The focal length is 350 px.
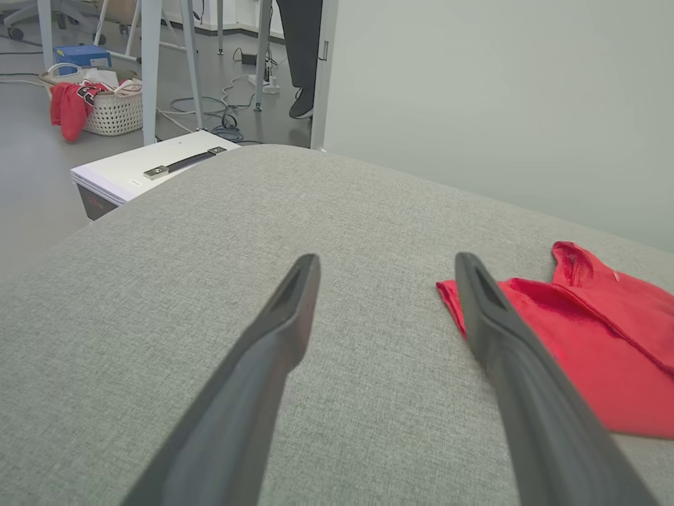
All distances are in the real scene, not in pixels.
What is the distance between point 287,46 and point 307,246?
132.0 centimetres

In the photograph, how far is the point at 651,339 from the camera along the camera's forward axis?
21.7cm

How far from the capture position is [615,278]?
0.951 ft

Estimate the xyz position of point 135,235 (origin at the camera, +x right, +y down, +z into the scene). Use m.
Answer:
(-0.170, -0.016, 0.306)

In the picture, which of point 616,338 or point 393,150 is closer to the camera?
point 616,338

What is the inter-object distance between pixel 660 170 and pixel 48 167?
149.2cm

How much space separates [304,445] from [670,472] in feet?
0.706

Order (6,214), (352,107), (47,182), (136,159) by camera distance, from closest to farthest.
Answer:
(352,107)
(136,159)
(6,214)
(47,182)

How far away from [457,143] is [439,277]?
43.8 cm

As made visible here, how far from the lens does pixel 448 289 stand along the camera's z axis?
261 mm

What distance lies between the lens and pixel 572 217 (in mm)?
609

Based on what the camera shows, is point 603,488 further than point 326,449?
No

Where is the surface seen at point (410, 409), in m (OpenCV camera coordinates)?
(0.043, 0.092, 0.200)

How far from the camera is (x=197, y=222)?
0.321 meters

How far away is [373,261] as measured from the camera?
292mm

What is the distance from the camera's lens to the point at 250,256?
0.941 ft

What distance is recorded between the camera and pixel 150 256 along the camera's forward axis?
0.283m

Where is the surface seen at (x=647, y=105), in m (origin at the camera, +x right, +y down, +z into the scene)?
(0.488, -0.232, 0.470)

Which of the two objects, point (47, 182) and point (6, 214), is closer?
point (6, 214)

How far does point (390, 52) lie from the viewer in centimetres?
58.7

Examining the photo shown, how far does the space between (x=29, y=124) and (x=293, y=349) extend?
5.425 ft

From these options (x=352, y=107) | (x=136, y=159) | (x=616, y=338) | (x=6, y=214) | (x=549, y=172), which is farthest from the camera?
(x=6, y=214)

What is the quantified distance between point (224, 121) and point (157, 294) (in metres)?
1.355
